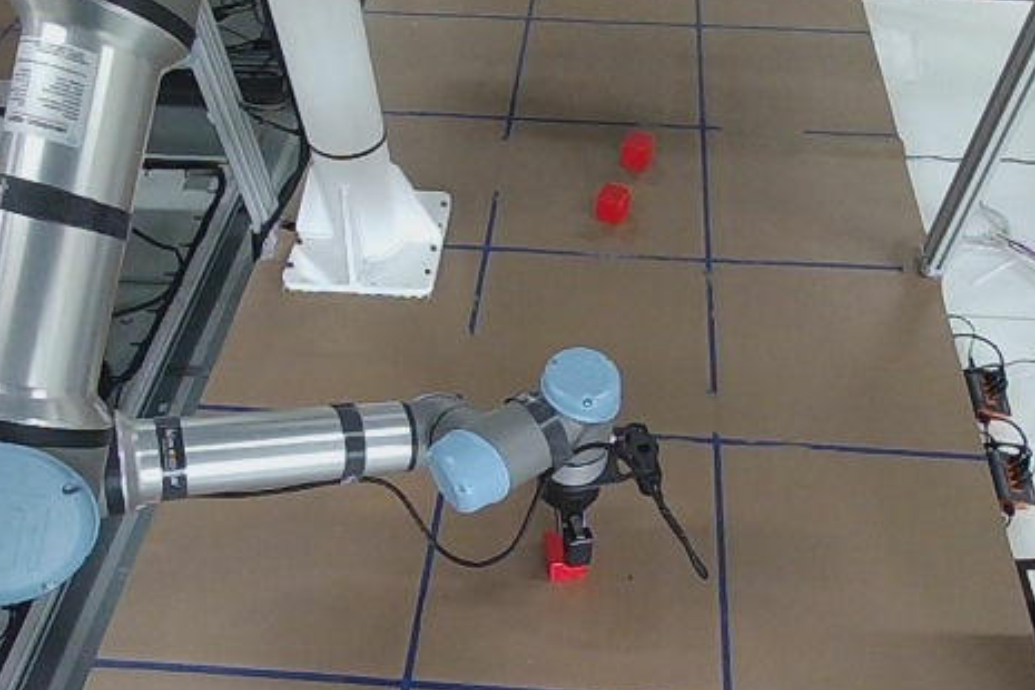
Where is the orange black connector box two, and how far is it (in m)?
(1009, 461), 1.297 m
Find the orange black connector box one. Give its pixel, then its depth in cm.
(987, 383), 138.7 cm
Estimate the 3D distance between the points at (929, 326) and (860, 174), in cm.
41.3
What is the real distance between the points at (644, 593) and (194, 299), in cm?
195.7
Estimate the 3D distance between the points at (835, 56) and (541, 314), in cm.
103.9
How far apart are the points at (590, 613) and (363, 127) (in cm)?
79.9
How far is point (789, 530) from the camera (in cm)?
114.8
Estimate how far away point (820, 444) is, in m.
1.237
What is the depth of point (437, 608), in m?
1.081
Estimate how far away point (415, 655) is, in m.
1.044
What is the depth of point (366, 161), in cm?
129.4
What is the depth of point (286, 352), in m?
1.339
